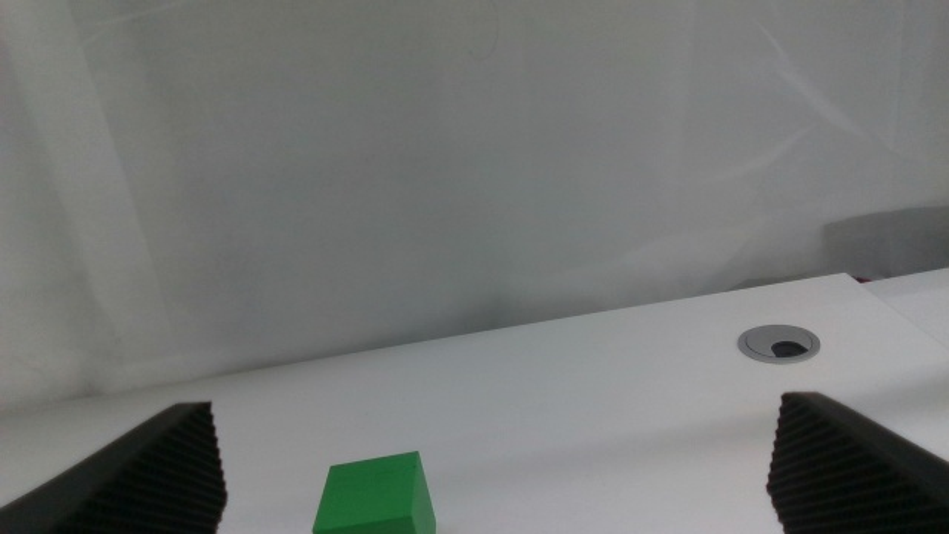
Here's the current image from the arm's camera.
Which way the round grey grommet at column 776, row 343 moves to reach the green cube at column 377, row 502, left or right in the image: left.
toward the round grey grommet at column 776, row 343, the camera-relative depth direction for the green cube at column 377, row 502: farther
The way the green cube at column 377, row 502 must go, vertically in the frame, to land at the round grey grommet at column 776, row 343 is up.
